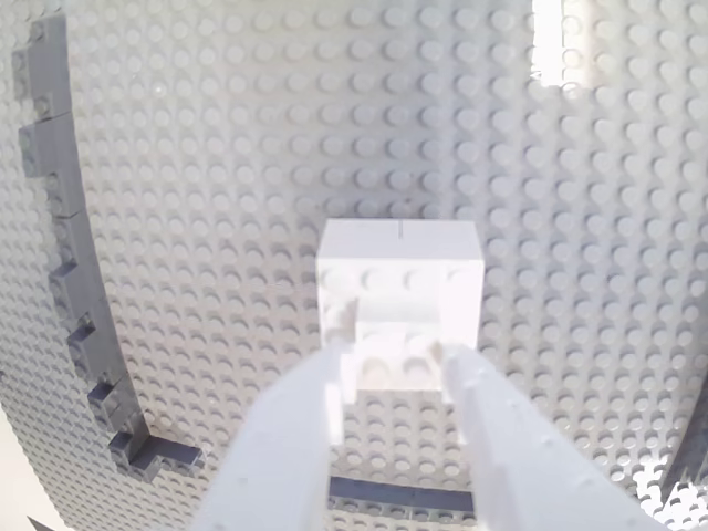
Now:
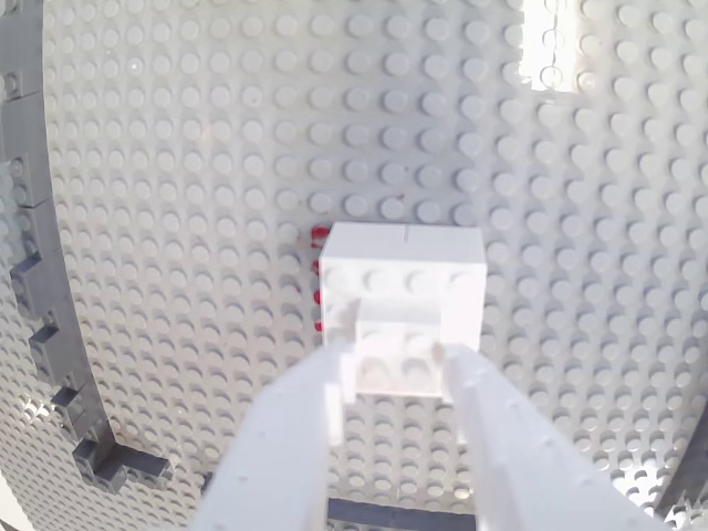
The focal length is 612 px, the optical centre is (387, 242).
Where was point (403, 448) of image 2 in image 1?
[420, 430]
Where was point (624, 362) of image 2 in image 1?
[621, 347]
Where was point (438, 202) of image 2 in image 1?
[442, 204]
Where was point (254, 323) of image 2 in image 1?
[280, 317]
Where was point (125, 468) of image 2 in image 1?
[159, 458]
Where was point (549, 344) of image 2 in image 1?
[550, 330]
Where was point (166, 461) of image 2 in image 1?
[198, 450]
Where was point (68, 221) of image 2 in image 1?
[102, 230]
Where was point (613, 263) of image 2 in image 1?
[605, 255]
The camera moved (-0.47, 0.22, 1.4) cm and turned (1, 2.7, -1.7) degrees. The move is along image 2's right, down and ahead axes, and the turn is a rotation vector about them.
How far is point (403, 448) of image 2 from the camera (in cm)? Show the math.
In image 1: (420, 430)
Lens distortion: too large to triangulate
Depth by eye ~ 16.6 cm
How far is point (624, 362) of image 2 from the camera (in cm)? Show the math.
In image 1: (621, 347)
Lens distortion: too large to triangulate
Depth by eye ~ 14.3 cm
